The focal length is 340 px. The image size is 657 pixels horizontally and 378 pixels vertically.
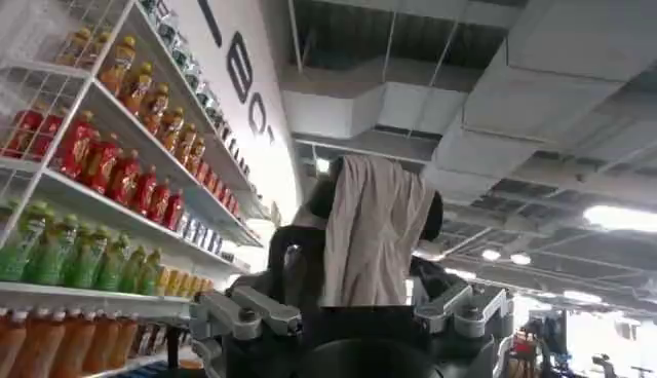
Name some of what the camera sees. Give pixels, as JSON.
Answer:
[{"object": "ceiling", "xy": [493, 113]}, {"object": "white wall", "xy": [241, 93]}, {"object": "beige cloth", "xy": [370, 236]}]

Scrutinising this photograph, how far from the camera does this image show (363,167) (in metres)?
0.54

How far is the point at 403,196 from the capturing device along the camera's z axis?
55.2 centimetres

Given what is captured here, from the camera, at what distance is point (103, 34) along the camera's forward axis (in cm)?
74.1
